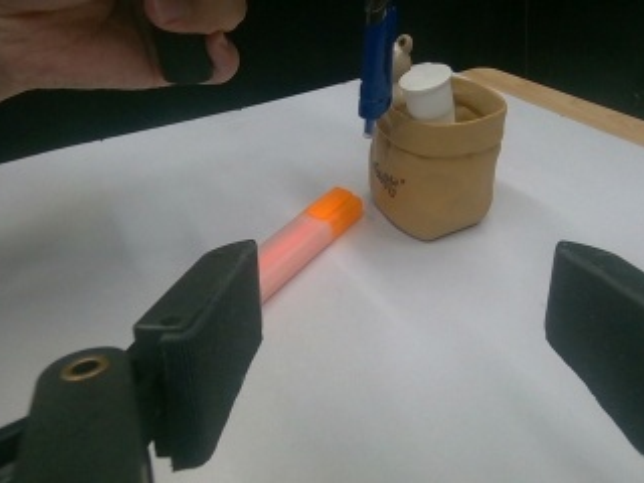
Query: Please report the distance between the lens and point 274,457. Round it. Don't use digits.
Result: seven inches
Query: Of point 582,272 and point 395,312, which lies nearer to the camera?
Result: point 582,272
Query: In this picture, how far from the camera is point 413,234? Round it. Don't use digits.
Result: ten inches
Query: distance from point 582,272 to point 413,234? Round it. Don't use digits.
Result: seven inches
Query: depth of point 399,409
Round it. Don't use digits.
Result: seven inches
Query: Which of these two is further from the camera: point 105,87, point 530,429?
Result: point 105,87
